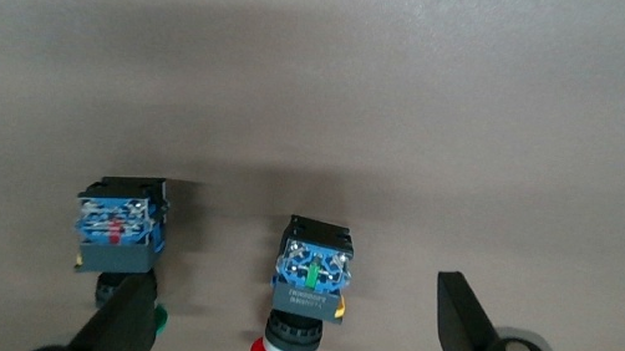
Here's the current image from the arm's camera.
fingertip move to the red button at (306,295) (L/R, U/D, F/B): right 0.0 inches, down 1.6 inches, forward 2.6 inches
